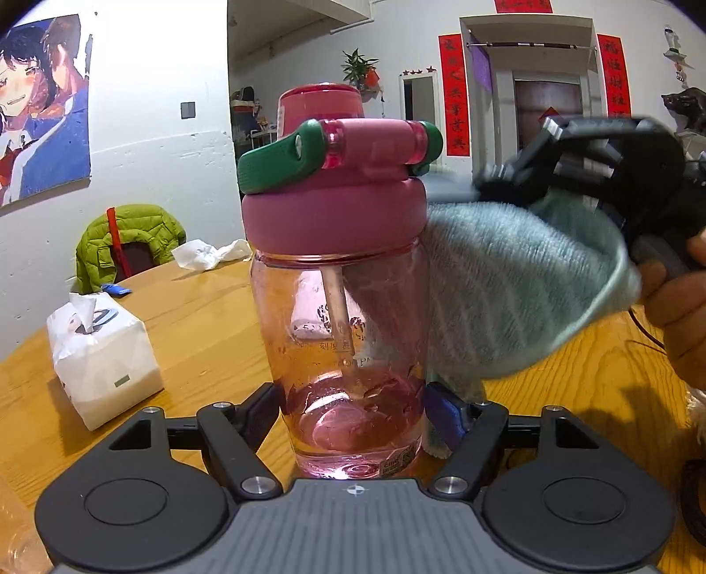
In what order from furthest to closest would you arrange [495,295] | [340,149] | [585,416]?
[585,416] > [495,295] > [340,149]

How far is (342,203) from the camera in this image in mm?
89

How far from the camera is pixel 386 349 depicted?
0.114m

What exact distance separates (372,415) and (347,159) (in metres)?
0.090

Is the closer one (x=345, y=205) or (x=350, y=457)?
(x=345, y=205)

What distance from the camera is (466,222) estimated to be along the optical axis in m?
0.116

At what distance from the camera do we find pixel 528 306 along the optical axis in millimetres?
117

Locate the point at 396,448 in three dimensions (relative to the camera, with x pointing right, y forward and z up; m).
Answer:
(0.017, 0.128, -0.060)

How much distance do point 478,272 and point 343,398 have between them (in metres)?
0.069

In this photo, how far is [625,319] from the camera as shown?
0.284 meters

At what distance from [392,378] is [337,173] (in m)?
0.074

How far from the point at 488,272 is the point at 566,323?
0.134 feet

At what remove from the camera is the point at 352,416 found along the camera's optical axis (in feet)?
0.391

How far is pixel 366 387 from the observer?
0.116 metres

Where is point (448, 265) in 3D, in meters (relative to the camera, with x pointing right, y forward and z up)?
(0.035, 0.121, 0.016)

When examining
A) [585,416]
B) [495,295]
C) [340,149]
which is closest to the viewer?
[340,149]

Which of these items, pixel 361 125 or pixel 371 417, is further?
pixel 371 417

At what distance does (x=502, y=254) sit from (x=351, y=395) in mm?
76

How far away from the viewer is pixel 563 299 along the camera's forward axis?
11.1cm

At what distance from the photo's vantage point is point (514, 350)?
0.406 feet

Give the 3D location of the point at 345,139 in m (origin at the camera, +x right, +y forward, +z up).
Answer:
(-0.003, 0.079, 0.044)
